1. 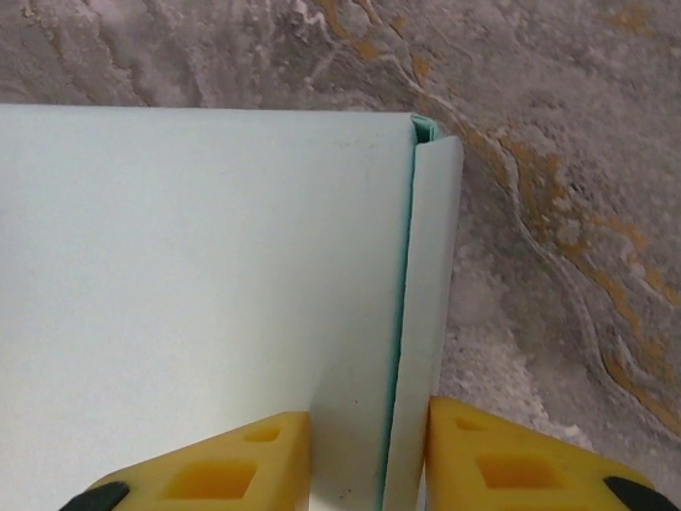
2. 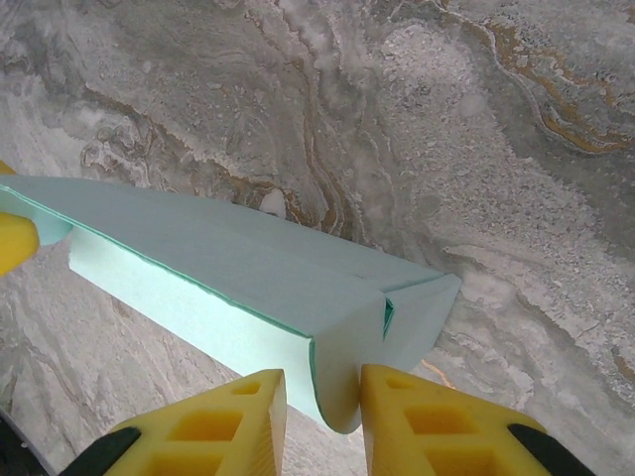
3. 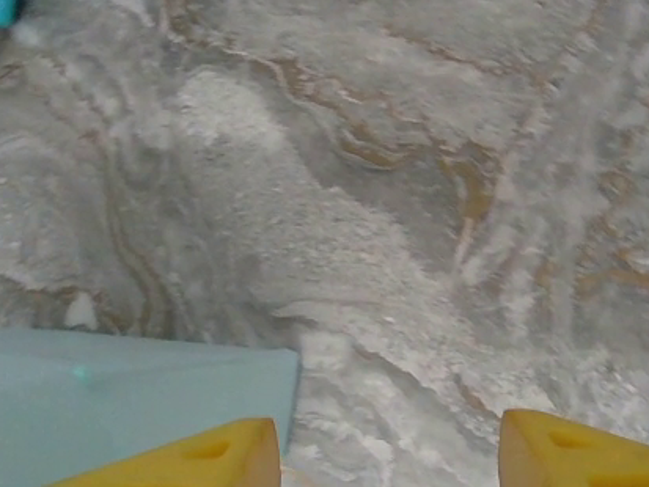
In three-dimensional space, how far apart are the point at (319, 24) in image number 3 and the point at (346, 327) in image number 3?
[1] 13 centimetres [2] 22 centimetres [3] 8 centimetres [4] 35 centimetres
1
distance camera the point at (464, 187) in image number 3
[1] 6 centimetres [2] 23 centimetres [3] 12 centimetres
2
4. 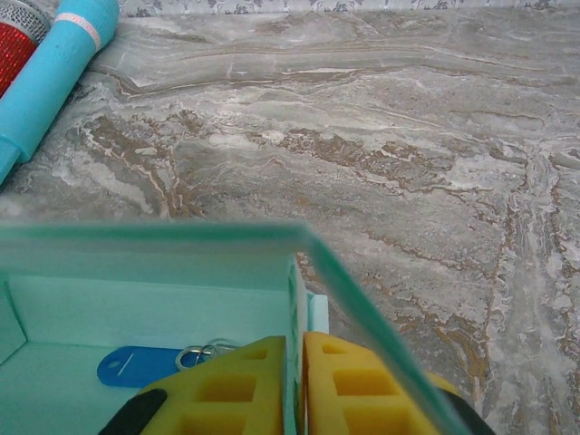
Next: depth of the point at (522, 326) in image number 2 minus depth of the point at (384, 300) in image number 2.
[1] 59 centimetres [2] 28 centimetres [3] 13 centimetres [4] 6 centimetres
4
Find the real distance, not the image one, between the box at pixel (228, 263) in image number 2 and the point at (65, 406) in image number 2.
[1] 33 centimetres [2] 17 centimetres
1
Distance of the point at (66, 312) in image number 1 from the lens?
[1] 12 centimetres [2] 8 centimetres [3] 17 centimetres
1
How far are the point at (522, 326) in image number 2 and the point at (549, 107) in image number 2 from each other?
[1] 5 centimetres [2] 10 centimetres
2
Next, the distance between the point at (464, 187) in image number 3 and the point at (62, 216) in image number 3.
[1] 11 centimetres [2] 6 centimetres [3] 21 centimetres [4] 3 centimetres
3
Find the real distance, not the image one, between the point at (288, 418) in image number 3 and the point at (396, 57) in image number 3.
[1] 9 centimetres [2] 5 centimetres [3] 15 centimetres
3
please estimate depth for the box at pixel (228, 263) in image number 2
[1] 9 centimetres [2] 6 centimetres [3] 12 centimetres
3
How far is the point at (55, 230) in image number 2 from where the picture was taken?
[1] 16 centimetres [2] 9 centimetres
1
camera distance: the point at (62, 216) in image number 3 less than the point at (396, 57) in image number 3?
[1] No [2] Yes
1
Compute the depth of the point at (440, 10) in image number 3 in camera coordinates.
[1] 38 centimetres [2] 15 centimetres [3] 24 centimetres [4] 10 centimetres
3
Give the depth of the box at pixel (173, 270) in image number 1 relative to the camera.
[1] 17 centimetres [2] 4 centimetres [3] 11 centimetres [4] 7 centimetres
3
